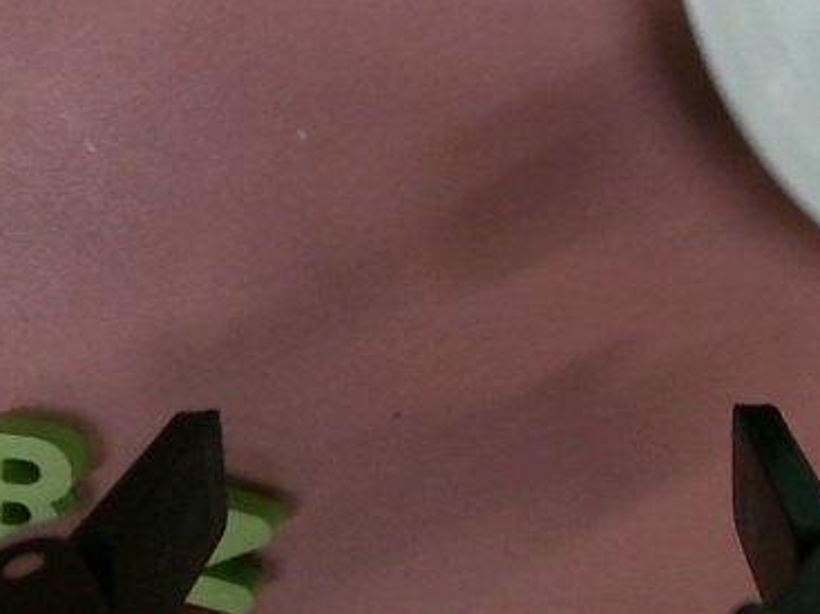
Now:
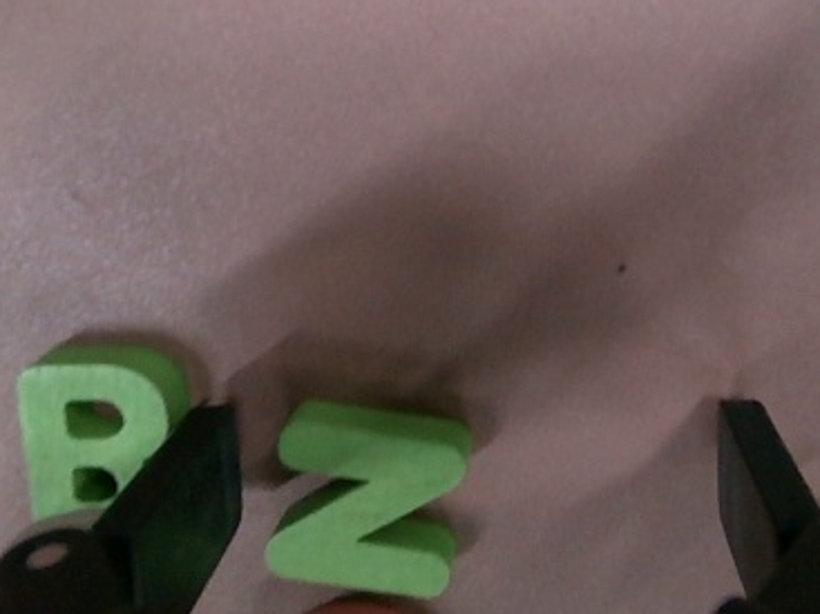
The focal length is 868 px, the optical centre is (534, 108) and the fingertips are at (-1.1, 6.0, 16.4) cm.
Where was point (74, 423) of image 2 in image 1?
[6, 472]
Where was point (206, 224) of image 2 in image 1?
[112, 344]
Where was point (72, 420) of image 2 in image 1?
[5, 471]
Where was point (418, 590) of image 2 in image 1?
[230, 609]
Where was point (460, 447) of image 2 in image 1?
[270, 515]
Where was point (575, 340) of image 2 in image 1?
[360, 455]
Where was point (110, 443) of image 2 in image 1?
[29, 489]
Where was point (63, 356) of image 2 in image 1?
[2, 425]
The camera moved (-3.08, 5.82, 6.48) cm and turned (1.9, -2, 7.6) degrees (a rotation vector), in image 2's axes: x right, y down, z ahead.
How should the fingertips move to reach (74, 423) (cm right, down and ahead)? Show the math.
In image 1: (6, 472)
Lens distortion: small
With the camera's turn undone = (6, 472) rotated by (-1.9, 2, -7.6) degrees = (93, 564)
Shift in y = 564 - 423 = 141 px
Pixels from centre = 564 - 108 = 456 px
Depth = (focal length · move down - pixels from centre · move ahead) / shift = (868 · 5.82 - 456 · 6.48) / 141 = (5051.76 - 2954.88) / 141 = 2096.88 / 141 = 14.9 cm
Right of the camera = (x - centre x) · depth / focal length = (74 - 534) · 14.9 / 868 = -7.9 cm
Down from the camera = (y - centre y) · depth / focal length = (423 - 108) · 14.9 / 868 = 5.4 cm
From the fingertips = (right, down, depth) - fingertips = (-7.9, 5.4, 14.9) - (-1.1, 6.0, 16.4) = (-6.8, -0.6, -1.5) cm
Would the fingertips close on that exact spot? no
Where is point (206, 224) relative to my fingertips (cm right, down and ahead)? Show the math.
In image 1: (112, 344)
Lens distortion: small
With the camera's turn undone = (112, 344) rotated by (-1.9, 2, -7.6) degrees = (181, 423)
Shift in y = 423 - 224 = 199 px
Pixels from centre = 423 - 108 = 315 px
Depth = (focal length · move down - pixels from centre · move ahead) / shift = (868 · 5.82 - 315 · 6.48) / 199 = (5051.76 - 2041.2) / 199 = 3010.56 / 199 = 15.1 cm
Right of the camera = (x - centre x) · depth / focal length = (206 - 534) · 15.1 / 868 = -5.7 cm
Down from the camera = (y - centre y) · depth / focal length = (224 - 108) · 15.1 / 868 = 2.0 cm
From the fingertips = (right, down, depth) - fingertips = (-5.7, 2.0, 15.1) - (-1.1, 6.0, 16.4) = (-4.6, -4.0, -1.3) cm
Would the fingertips close on that exact spot? no
